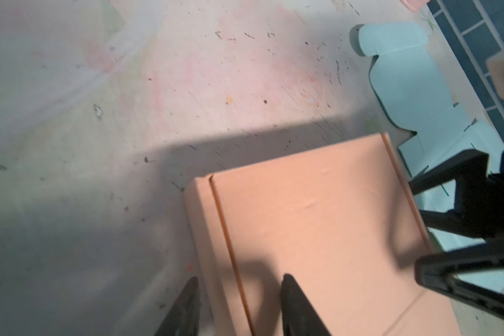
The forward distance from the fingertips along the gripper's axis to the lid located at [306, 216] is 1.2 in.
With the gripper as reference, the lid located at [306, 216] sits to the right.
